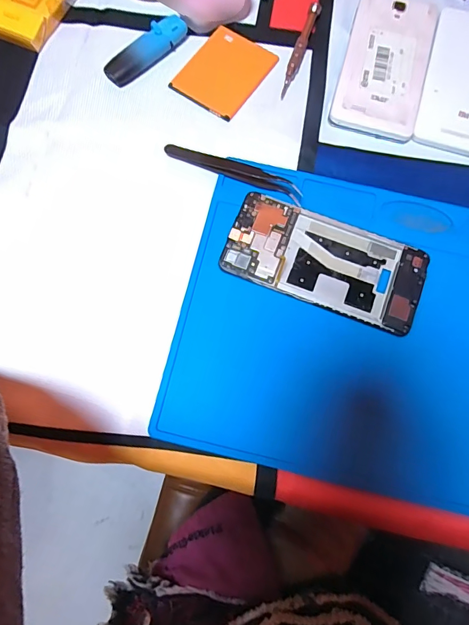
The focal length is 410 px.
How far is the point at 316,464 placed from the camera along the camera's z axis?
285mm

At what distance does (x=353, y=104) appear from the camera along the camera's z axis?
0.34 meters

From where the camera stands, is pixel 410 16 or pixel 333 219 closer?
pixel 333 219

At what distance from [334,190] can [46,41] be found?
0.29 meters

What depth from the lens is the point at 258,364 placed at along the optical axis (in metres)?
0.30

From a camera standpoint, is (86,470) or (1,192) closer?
(1,192)

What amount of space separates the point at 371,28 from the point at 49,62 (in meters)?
0.29

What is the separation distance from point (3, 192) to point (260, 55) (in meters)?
0.25

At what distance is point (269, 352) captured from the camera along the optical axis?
30.4 cm

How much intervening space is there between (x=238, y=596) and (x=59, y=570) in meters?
0.76

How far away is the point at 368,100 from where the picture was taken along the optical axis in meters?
0.34

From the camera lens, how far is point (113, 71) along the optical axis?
1.162 ft

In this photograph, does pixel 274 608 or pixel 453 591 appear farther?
pixel 453 591

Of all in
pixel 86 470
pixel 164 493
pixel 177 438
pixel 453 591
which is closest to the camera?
pixel 177 438

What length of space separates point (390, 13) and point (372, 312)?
0.916ft

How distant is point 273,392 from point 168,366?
0.08 metres

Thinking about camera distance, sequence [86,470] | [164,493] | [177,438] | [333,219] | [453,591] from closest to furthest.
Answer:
[177,438] → [333,219] → [453,591] → [164,493] → [86,470]

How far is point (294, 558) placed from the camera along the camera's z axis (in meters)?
0.41

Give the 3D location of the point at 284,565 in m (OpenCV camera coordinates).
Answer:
(0.050, 0.254, 0.409)

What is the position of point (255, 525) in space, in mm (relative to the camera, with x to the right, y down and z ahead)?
(22, 222, 425)

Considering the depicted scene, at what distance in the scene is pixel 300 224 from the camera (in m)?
0.32

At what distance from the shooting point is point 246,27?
0.38 m

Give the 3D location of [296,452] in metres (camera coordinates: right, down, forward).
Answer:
(0.044, 0.099, 0.288)
